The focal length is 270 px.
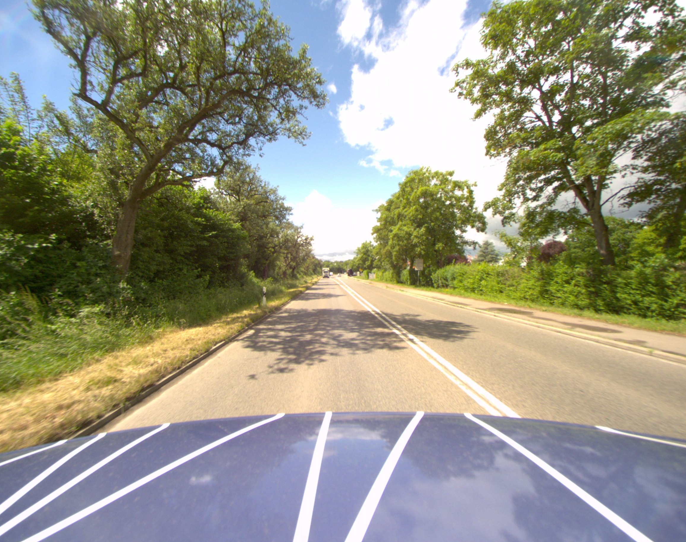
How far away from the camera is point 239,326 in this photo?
7950mm

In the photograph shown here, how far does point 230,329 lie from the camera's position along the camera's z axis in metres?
7.73

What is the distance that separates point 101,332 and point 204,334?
2.30 metres

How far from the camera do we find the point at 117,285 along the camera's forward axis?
7954 millimetres

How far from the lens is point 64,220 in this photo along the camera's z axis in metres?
7.63

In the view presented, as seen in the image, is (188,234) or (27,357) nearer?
(27,357)

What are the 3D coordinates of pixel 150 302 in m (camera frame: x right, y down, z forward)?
(-7.12, 1.15, 9.56)

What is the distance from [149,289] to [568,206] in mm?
18230

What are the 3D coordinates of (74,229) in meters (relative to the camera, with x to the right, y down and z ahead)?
(-8.24, -1.27, 7.88)

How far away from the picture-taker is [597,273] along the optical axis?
10.7 metres

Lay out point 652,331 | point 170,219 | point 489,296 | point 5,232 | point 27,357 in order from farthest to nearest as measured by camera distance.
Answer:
point 489,296 > point 170,219 > point 652,331 > point 5,232 > point 27,357

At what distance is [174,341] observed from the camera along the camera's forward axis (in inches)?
268

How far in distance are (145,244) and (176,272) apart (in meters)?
2.17

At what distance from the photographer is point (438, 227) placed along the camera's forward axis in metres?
26.8

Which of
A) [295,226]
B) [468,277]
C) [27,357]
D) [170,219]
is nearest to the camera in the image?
[27,357]

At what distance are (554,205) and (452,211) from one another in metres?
11.5

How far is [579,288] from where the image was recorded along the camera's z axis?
37.7 feet

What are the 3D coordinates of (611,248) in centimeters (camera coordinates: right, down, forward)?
(1026, -86, 1102)

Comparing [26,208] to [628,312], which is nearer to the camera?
[26,208]

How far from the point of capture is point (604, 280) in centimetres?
1036

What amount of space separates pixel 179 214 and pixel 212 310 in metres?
5.06

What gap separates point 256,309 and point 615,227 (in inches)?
3203
